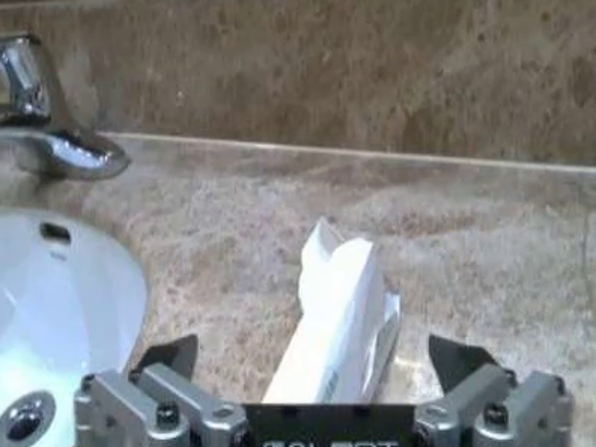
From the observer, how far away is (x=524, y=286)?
1.031 feet

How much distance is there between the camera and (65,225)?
1.611 ft

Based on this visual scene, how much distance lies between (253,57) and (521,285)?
287 millimetres

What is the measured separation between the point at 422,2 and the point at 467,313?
0.662 ft

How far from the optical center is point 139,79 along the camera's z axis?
0.536m

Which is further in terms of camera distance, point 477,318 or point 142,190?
point 142,190

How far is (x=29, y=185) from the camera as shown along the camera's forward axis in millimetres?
524

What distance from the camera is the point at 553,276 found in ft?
1.045

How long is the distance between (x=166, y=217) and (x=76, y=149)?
0.136m

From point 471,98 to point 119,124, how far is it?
0.390 m

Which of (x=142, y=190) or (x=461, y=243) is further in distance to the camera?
(x=142, y=190)

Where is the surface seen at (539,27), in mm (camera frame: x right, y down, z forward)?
(186, -113, 374)

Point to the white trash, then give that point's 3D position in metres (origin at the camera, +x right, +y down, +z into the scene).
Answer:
(333,318), at (0.018, 0.036, 0.250)

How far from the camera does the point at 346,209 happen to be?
0.403m

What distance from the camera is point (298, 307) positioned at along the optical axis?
0.327m

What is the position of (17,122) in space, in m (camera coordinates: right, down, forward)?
(-0.270, -0.073, 0.462)

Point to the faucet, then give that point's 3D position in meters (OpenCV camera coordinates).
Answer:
(14,113), at (-0.274, -0.080, 0.464)

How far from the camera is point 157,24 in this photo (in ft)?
1.653

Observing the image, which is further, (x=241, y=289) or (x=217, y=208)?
(x=217, y=208)
